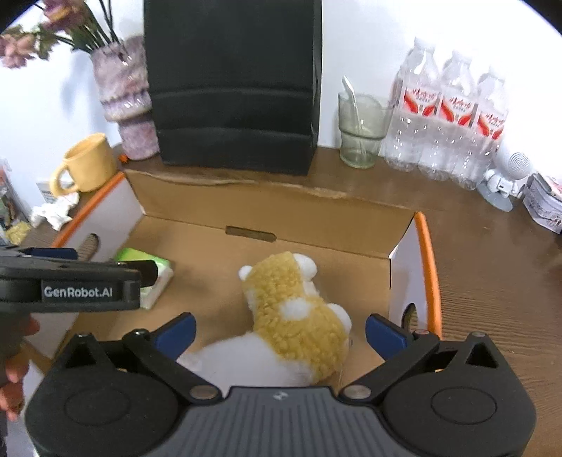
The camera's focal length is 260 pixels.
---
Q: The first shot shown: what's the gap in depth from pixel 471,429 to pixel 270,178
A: About 0.34 m.
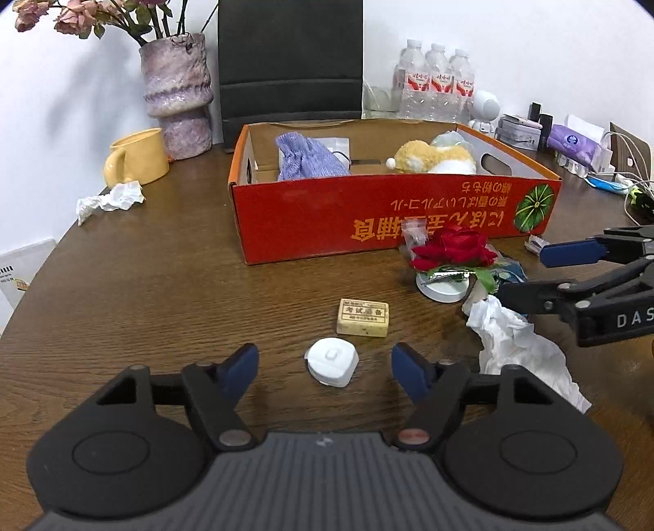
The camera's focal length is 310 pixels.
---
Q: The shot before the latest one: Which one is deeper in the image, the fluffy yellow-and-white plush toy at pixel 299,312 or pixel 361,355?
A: Pixel 361,355.
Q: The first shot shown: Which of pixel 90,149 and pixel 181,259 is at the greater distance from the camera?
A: Pixel 90,149.
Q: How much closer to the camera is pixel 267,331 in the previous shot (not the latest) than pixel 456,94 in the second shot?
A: 0.40 m.
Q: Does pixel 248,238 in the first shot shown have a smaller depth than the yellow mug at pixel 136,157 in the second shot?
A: Yes.
